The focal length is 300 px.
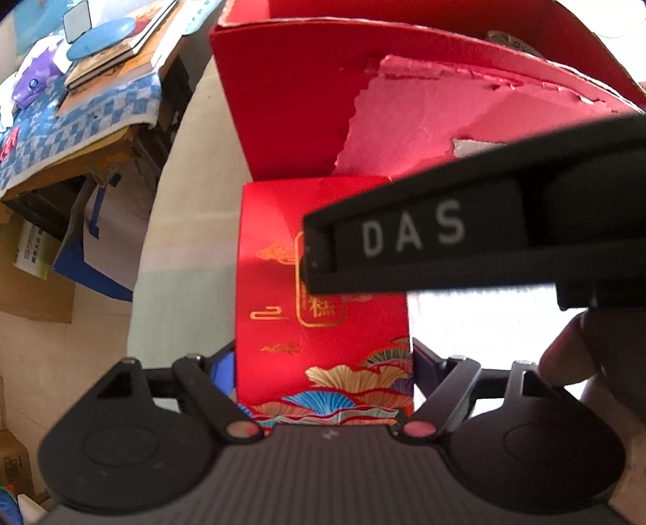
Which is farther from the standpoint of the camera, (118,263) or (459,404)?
(118,263)

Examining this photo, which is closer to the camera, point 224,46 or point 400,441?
point 400,441

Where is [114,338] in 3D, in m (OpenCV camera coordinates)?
(-0.828, 0.268, 0.894)

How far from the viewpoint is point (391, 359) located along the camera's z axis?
130 mm

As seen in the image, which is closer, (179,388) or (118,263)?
(179,388)

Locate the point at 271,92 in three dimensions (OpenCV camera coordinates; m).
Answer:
(-0.025, -0.070, 0.103)

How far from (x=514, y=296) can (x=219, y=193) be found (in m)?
0.223

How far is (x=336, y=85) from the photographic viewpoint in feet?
0.337

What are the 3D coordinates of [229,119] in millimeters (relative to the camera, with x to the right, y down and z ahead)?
(-89, -127, 225)

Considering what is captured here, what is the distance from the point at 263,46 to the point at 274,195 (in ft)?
0.263

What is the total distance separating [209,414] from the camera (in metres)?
0.063

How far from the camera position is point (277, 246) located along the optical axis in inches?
5.65

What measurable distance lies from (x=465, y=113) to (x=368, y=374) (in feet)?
0.420

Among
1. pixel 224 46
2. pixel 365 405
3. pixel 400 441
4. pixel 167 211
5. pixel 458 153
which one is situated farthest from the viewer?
pixel 167 211

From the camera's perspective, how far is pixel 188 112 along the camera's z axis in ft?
0.767

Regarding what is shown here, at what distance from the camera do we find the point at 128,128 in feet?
0.813

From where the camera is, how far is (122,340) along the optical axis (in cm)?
89.4

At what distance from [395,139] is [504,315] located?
0.136 m

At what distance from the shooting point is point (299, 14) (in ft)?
0.672

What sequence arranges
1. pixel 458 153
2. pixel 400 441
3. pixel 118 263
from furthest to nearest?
1. pixel 118 263
2. pixel 458 153
3. pixel 400 441

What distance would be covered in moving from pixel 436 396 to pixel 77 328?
1.383 m

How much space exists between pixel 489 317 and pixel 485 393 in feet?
0.358

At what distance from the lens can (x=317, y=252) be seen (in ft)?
0.210
